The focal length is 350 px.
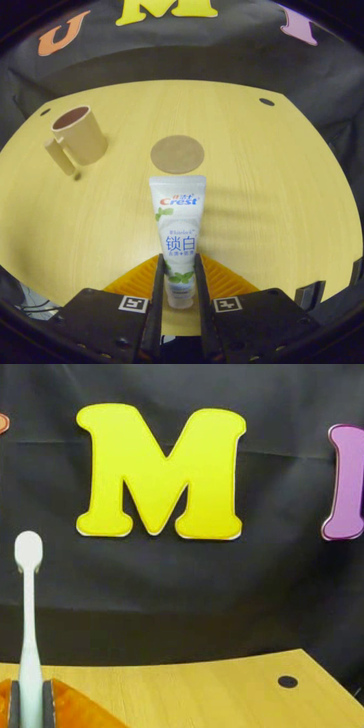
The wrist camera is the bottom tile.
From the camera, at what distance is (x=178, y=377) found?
650 millimetres

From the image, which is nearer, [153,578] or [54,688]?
[54,688]

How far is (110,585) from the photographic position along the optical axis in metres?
0.682

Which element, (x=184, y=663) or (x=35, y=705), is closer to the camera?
(x=35, y=705)

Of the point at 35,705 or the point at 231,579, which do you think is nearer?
the point at 35,705

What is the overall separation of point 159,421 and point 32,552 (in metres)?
0.555

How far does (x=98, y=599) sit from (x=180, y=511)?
25.9 cm

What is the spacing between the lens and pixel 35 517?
2.060ft

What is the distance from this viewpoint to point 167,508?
68.4 centimetres

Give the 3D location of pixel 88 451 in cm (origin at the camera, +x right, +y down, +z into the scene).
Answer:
(-17.2, -21.0, 63.6)

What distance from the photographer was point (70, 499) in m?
0.644

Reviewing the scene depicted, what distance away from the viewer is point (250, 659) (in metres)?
0.842

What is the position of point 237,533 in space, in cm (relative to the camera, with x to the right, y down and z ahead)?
(11.9, -3.0, 73.4)

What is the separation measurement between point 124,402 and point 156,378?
9.3 cm

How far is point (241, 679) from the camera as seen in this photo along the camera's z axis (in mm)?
751

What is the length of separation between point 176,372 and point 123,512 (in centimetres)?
35.0

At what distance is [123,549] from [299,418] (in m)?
0.526

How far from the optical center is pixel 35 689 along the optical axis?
0.123m

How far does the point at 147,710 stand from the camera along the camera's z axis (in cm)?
60.7

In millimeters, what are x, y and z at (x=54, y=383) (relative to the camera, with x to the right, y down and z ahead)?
(-226, -377, 597)

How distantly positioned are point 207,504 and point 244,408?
0.819 ft
